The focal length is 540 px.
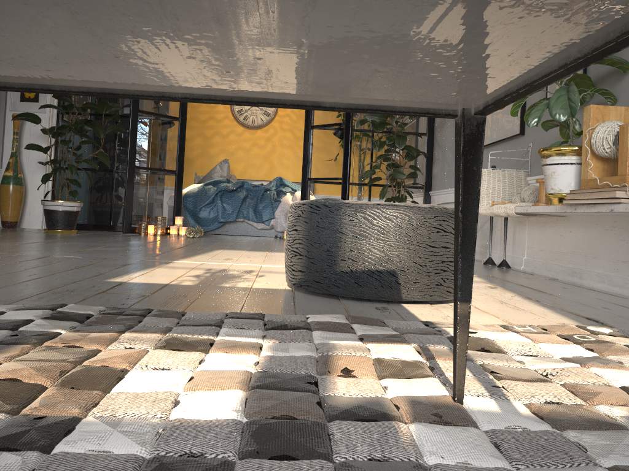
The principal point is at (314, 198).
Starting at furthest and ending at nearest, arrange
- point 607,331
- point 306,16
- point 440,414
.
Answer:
point 607,331 > point 440,414 > point 306,16

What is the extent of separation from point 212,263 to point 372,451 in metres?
2.35

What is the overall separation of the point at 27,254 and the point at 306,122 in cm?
345

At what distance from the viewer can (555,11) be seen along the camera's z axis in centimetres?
42

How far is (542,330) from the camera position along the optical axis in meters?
1.41

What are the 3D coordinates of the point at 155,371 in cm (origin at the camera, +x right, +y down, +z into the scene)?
(-26, 29, 90)

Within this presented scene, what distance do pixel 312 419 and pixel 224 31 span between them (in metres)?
0.50

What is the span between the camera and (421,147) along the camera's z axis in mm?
5875

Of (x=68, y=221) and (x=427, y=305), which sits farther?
(x=68, y=221)

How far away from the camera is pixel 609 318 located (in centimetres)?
176

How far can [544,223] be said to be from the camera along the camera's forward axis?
3254mm

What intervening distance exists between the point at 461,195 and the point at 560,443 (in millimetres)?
345

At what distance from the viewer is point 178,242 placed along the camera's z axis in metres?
4.45

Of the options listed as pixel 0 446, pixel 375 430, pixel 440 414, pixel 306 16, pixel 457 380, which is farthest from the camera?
pixel 457 380

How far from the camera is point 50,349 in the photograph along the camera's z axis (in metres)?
0.98

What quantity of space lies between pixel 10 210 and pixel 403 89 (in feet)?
17.8

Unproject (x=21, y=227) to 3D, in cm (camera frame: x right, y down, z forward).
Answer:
(-295, 29, 549)

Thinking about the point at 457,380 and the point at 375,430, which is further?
the point at 457,380

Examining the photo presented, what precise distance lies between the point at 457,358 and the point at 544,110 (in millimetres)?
2036

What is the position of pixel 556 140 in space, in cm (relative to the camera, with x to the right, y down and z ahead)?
(141, -34, 317)

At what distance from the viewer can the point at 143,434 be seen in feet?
2.11

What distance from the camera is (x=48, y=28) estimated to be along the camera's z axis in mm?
527
